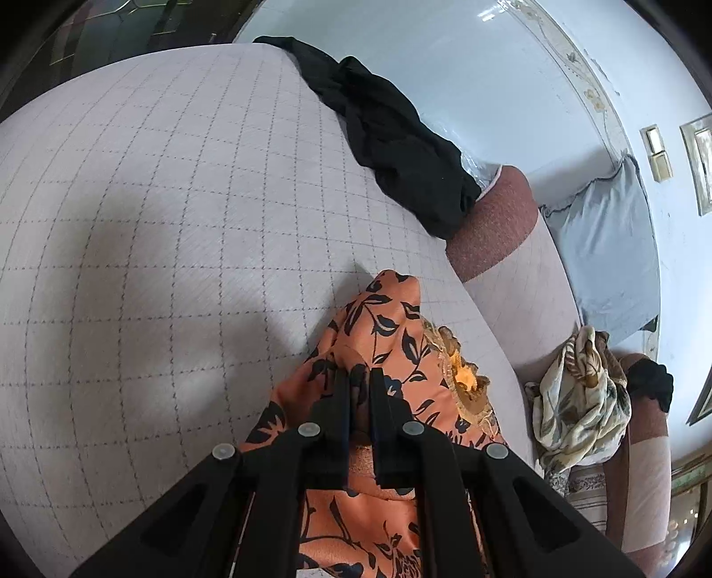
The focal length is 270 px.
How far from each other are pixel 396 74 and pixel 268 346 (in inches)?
28.33

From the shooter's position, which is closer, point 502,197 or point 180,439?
point 180,439

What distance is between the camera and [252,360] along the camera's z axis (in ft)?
0.518

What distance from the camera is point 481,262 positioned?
1.519ft

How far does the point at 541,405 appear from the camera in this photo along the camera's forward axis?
52.2 centimetres

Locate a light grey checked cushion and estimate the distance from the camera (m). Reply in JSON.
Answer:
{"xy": [155, 222], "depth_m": 0.135}

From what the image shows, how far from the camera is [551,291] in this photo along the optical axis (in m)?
0.473

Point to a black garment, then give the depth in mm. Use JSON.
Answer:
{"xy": [400, 146], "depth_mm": 311}

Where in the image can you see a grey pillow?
(609, 249)

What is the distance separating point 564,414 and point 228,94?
873 millimetres

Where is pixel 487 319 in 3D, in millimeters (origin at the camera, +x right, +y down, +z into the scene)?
(273, 31, 521)

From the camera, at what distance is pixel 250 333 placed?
6.42 inches

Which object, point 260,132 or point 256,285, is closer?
point 256,285

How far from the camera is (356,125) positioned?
0.323 meters

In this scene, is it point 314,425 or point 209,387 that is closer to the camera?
point 314,425

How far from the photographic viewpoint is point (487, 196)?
450 mm

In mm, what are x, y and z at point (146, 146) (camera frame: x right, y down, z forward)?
(-161, -121, 136)

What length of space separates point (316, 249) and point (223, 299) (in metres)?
0.097

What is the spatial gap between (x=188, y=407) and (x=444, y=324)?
32.2 cm

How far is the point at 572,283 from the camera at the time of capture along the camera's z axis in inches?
21.33

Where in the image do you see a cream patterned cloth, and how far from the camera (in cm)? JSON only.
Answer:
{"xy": [578, 391], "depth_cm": 48.4}
